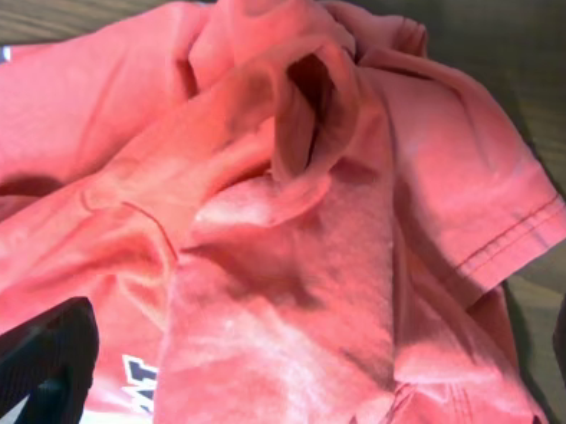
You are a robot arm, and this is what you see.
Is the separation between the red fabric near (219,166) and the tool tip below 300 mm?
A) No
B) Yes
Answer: B)
